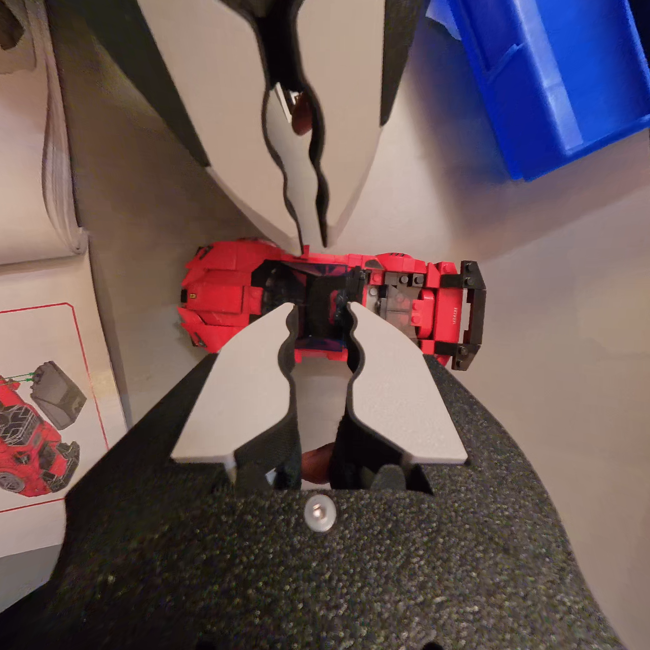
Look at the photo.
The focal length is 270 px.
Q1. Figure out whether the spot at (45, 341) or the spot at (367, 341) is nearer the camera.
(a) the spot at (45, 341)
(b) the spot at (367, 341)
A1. (b) the spot at (367, 341)

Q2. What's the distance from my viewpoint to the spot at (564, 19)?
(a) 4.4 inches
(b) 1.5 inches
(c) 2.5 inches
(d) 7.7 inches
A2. (d) 7.7 inches

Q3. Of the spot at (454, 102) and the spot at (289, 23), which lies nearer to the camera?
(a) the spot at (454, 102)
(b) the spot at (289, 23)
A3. (b) the spot at (289, 23)

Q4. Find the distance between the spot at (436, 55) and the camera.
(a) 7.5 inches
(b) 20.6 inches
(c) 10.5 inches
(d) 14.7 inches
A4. (a) 7.5 inches

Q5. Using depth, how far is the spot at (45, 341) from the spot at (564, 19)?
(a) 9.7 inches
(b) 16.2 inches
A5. (b) 16.2 inches

